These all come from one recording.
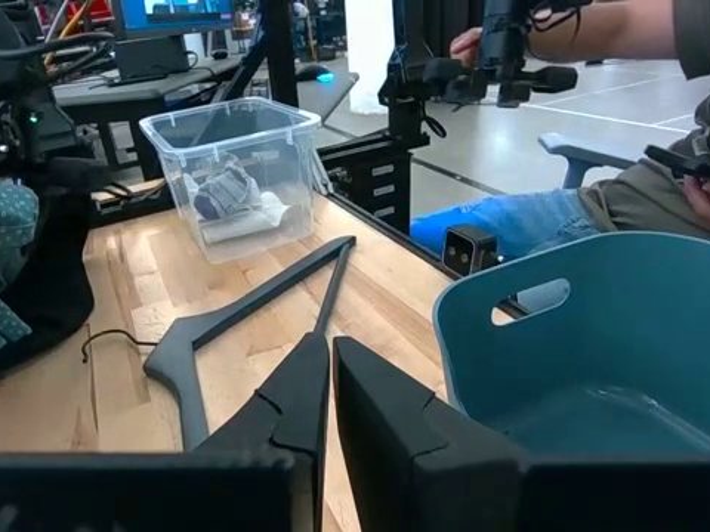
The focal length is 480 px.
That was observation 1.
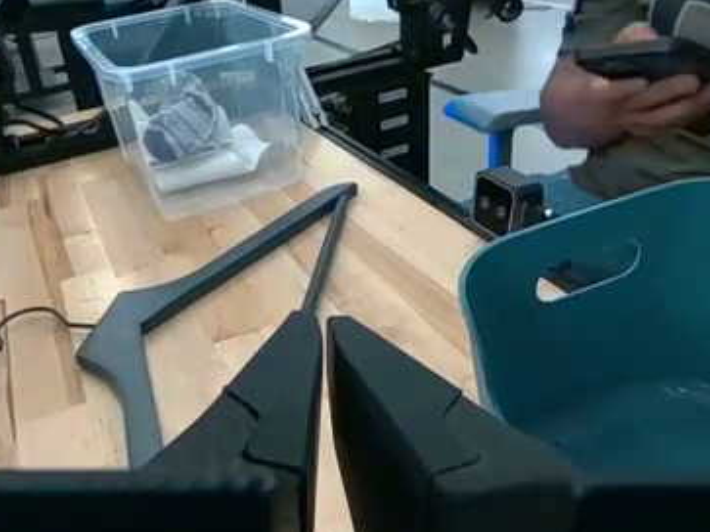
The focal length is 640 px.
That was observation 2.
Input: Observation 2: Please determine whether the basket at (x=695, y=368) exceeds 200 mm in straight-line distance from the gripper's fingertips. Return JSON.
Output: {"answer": true}
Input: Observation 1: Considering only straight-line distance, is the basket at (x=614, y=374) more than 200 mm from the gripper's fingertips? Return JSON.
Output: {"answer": true}
